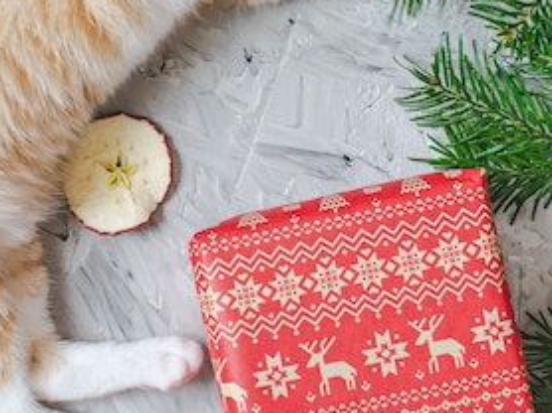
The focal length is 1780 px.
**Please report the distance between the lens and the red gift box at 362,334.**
around 885 mm

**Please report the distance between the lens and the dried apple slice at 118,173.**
around 1023 mm

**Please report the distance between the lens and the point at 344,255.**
around 891 mm

